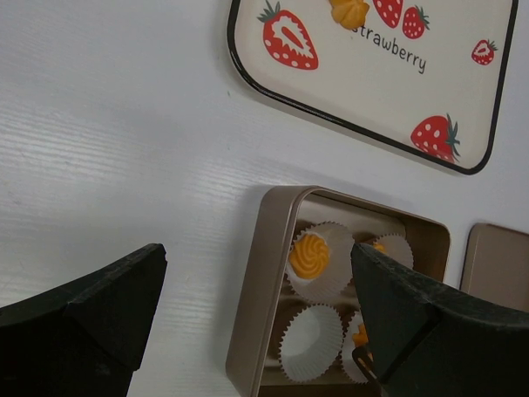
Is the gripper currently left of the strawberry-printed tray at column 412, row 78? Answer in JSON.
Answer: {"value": true}
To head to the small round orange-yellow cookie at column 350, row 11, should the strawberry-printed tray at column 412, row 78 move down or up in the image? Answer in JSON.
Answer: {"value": "up"}
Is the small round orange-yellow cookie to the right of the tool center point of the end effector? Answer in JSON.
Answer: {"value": true}
